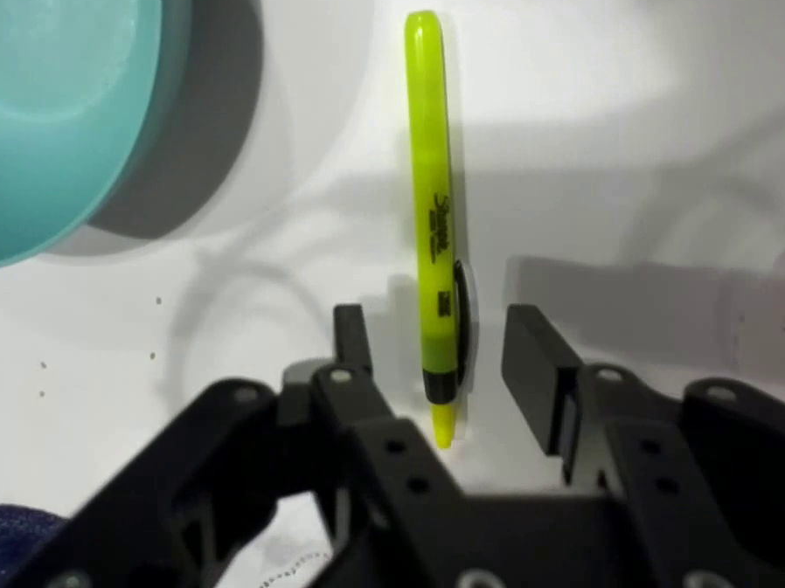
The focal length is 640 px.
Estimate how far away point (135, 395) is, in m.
0.281
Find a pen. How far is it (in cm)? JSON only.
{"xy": [421, 25], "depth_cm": 20.1}
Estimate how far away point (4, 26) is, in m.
0.235
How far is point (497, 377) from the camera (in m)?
0.243
